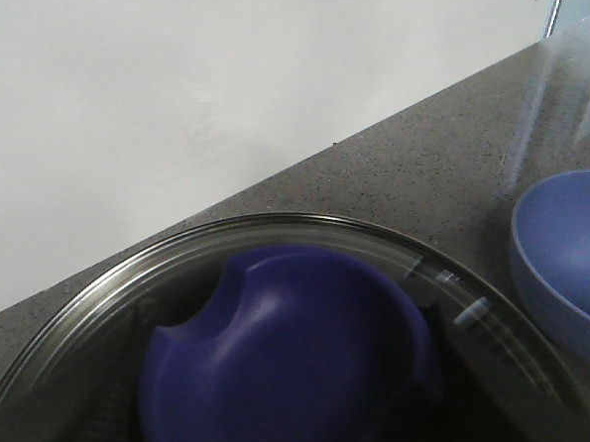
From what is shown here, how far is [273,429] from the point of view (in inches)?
3.67

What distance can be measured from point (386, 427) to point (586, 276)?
1.026ft

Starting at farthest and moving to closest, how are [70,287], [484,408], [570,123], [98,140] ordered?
[570,123]
[70,287]
[98,140]
[484,408]

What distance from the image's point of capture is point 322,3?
39.1 cm

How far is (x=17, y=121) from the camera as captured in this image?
0.968 ft

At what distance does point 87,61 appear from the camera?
0.990 ft

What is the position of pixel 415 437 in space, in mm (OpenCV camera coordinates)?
(22, 40, 93)

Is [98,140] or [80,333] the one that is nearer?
[80,333]

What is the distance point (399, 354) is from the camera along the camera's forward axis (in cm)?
9.8

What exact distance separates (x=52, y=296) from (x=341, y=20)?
319 millimetres

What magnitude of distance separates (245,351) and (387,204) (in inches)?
13.64

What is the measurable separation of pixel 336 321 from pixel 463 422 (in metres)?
0.030

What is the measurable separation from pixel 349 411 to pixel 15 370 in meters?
0.103

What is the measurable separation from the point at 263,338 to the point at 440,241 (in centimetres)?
32.0

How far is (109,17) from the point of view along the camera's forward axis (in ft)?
0.967

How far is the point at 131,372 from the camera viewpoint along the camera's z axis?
0.332 feet

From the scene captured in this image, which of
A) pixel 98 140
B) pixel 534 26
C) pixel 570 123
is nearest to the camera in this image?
pixel 98 140

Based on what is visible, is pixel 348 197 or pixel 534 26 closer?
pixel 348 197

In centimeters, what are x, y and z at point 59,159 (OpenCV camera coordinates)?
(-15.6, -4.1, 32.5)

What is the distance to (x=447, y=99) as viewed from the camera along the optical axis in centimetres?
55.0

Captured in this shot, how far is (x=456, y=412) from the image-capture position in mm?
97

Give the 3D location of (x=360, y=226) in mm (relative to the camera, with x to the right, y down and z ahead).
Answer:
(24, 2, 179)

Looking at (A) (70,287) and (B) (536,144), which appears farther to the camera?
(B) (536,144)
